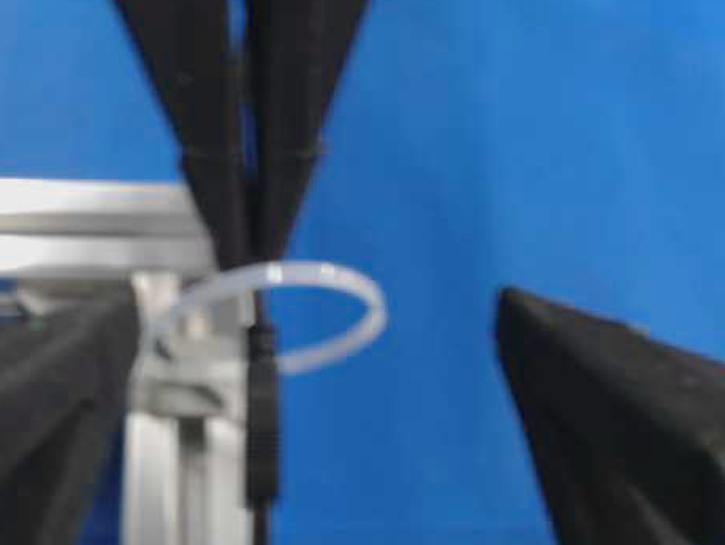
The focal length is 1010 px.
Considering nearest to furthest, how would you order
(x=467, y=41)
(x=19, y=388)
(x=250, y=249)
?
(x=19, y=388)
(x=250, y=249)
(x=467, y=41)

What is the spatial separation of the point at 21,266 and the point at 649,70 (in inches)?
9.42

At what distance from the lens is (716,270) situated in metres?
0.32

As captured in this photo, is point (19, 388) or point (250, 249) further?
point (250, 249)

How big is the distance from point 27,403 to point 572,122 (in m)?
0.28

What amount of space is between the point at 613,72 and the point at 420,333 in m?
0.14

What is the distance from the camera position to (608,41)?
1.246ft

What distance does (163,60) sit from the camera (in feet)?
0.62

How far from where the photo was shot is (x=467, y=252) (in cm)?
31.1

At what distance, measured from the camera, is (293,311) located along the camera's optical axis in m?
0.29

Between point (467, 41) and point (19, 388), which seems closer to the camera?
point (19, 388)

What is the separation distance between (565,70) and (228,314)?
178mm

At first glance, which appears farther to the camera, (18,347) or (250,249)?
(250,249)

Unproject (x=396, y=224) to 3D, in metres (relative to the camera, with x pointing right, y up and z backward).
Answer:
(0.010, 0.015, -0.312)

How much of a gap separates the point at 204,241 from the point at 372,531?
0.09 metres

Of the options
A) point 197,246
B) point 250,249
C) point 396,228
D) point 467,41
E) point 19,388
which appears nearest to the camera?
point 19,388

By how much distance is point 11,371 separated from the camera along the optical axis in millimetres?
101

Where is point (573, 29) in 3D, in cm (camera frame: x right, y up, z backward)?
(7.9, 9.1, -38.1)

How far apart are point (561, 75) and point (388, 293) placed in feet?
0.39

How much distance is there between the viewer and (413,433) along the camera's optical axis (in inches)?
10.71

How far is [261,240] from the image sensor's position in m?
0.22

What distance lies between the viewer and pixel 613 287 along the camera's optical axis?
313 mm

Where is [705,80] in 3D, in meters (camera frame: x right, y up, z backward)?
(0.125, 0.070, -0.377)
